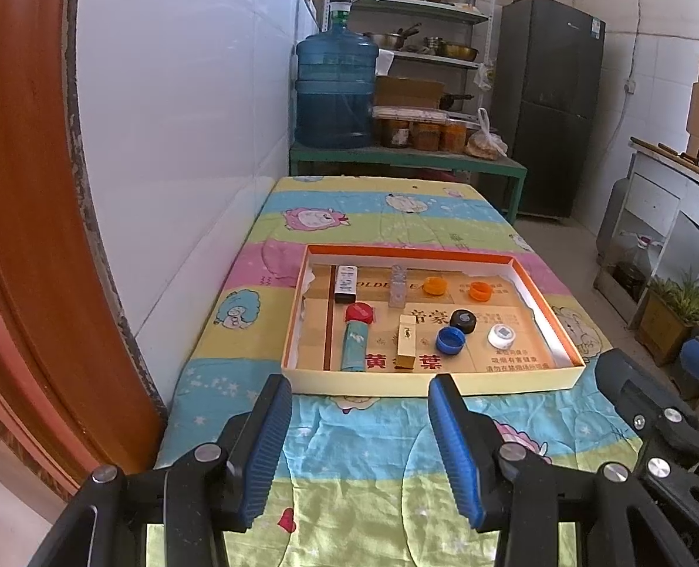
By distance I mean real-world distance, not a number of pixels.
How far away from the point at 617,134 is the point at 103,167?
100.33 inches

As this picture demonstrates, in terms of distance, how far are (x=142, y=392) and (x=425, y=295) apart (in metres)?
0.34

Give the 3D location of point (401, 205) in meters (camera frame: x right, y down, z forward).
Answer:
(0.105, -0.158, 0.714)

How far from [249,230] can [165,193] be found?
31.9 centimetres

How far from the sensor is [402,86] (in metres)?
1.11

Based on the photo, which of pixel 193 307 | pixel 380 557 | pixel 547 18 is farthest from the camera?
pixel 547 18

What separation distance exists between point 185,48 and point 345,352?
1.126ft

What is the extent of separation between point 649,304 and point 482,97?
4.966 ft

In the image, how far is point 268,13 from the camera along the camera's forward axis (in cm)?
56.6

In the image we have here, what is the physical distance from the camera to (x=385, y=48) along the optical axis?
1.79 meters

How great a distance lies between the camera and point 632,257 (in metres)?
1.28

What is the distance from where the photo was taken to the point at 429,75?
80.59 inches

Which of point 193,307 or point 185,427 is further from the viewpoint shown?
point 193,307

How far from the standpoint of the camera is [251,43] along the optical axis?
0.50 m

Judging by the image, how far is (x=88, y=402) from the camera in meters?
0.19

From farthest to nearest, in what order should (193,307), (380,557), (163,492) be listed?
(193,307)
(380,557)
(163,492)

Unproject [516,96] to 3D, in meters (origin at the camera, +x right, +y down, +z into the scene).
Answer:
(0.972, -1.112, 1.758)

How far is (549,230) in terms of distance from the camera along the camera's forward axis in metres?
2.02

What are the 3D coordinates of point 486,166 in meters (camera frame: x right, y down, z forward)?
(0.459, -0.395, 1.108)

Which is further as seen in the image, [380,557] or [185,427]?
[185,427]

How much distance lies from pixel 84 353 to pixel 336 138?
1051 millimetres

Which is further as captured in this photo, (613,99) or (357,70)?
(613,99)

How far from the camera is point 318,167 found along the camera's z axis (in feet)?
3.98
